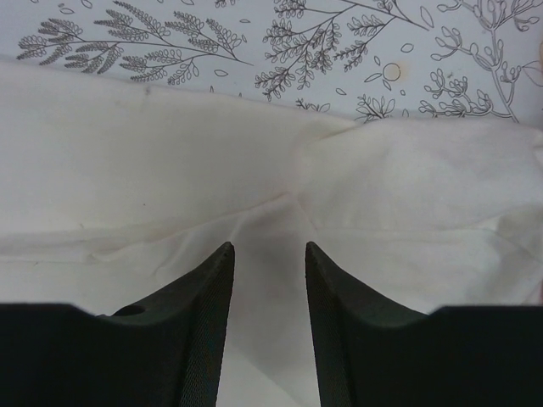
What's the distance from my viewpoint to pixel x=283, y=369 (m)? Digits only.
0.188
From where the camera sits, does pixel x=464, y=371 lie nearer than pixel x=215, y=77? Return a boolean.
True
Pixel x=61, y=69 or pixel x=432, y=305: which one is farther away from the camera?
pixel x=432, y=305
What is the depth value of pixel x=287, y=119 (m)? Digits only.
0.170
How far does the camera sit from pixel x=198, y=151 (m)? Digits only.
0.171
